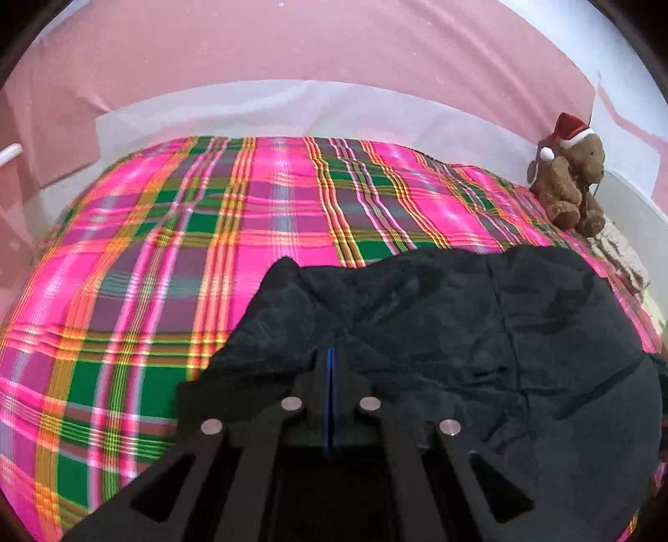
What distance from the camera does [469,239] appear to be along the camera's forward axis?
1.117ft

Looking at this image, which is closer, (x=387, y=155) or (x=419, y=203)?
(x=419, y=203)

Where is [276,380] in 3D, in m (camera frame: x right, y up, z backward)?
(-0.027, -0.048, -0.124)

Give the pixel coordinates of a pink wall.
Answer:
(334,50)

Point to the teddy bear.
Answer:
(572,188)

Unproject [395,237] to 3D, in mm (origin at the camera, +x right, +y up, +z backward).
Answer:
(81, 60, -304)

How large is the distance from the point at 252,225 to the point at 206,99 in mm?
442

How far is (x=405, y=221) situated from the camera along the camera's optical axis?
347 mm

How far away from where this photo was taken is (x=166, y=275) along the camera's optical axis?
0.661 ft

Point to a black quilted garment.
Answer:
(480, 317)

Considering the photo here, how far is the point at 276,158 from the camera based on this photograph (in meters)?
0.412

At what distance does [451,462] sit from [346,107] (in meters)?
0.659

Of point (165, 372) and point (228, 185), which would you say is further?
point (228, 185)

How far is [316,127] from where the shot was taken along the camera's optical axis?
534mm

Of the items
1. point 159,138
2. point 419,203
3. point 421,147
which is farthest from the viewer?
point 421,147

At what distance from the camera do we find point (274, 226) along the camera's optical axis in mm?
284

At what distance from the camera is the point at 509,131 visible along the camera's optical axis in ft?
1.819

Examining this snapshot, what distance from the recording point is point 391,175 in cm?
44.2

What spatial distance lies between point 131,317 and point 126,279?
0.153 ft

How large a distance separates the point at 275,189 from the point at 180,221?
0.140 m
